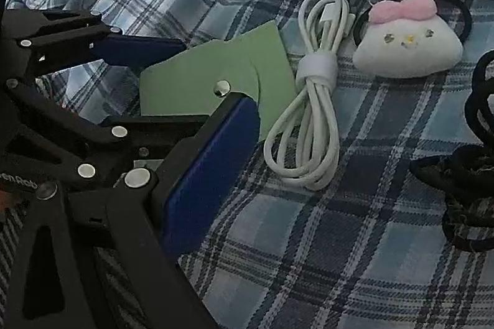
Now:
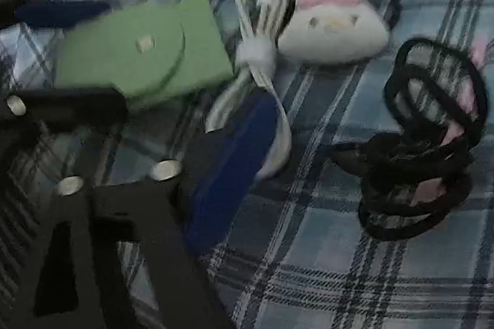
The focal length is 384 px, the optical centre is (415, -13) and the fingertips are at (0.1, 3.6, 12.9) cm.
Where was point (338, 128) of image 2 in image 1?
[419, 143]
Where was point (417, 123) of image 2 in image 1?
out of view
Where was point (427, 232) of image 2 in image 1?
out of view
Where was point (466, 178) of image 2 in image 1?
out of view
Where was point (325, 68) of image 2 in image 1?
[399, 82]
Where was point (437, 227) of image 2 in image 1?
out of view
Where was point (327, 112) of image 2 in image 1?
[407, 127]
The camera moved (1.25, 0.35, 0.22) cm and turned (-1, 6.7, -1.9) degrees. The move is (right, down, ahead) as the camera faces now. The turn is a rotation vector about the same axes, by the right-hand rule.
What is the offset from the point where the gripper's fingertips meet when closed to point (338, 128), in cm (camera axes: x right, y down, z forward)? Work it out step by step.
Same point in image 1: (419, 143)
Lens distortion: too large to triangulate
Estimated depth: about 14.9 cm
Right of the camera: about -3.2 cm
Down from the camera: about 5.9 cm
Offset = (right, down, depth) - fingertips = (-3.2, 5.9, 14.9) - (0.1, 3.6, 12.9) = (-3.3, 2.3, 2.0) cm
Would the fingertips close on that exact spot? no
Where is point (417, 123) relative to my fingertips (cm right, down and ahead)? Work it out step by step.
Same point in image 1: out of view, so can't triangulate
Estimated depth: about 13.9 cm
Right of the camera: about 0.0 cm
Down from the camera: about 5.2 cm
Offset = (right, down, depth) - fingertips = (0.0, 5.2, 13.9) - (0.1, 3.6, 12.9) = (-0.1, 1.6, 1.0) cm
Would the fingertips close on that exact spot? maybe
